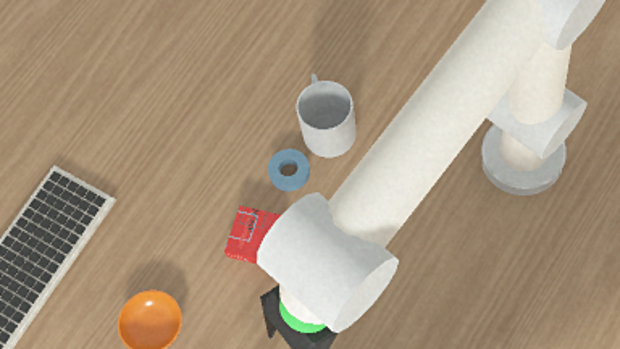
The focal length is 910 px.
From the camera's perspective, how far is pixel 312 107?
5.054ft

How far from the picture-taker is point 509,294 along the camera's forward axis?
4.612 feet

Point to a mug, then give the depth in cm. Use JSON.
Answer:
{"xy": [326, 113], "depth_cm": 156.5}

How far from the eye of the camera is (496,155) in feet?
4.808

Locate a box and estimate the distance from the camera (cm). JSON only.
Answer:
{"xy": [249, 233], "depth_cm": 146.4}

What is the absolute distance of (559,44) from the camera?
0.990 metres

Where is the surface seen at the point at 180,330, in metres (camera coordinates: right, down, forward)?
(-0.202, 0.243, 1.414)

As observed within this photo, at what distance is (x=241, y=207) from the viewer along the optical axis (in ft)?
4.868

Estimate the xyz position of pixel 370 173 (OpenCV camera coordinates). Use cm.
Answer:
(6.2, -0.1, 94.0)

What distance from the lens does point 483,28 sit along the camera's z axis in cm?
96.5

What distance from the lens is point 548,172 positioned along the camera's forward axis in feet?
4.738

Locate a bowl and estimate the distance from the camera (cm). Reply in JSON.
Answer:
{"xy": [149, 322], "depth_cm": 144.7}

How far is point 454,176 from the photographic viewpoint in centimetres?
149.6
